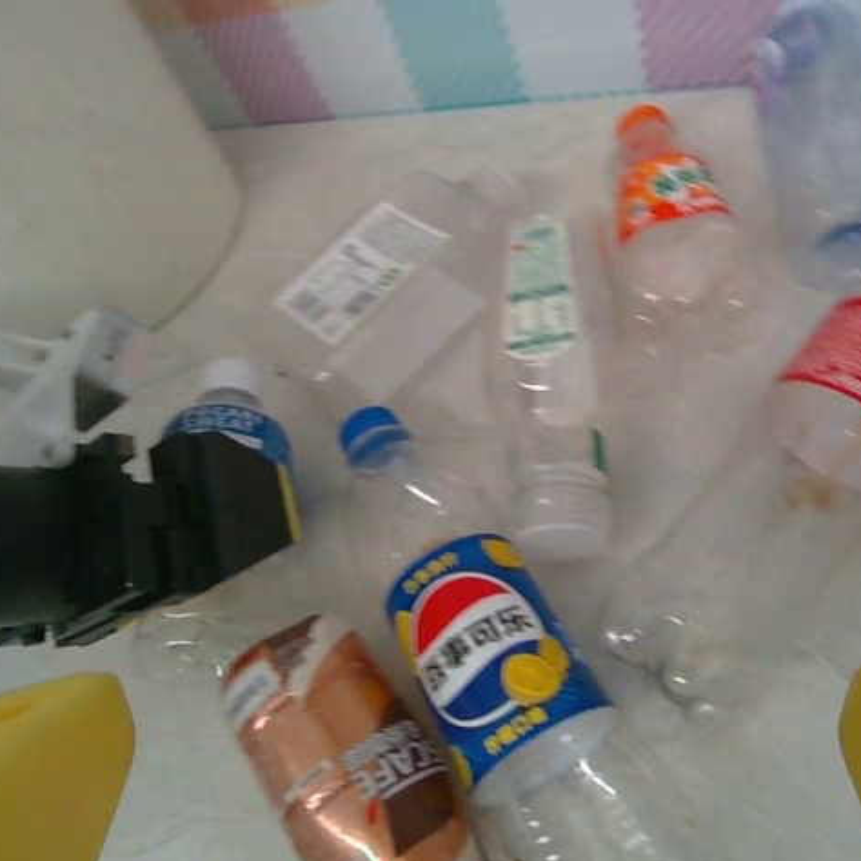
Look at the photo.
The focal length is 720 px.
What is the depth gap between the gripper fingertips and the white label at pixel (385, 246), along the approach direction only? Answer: Still 31.7 cm.
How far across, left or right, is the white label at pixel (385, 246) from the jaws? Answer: 4.9 cm to the left, roughly.
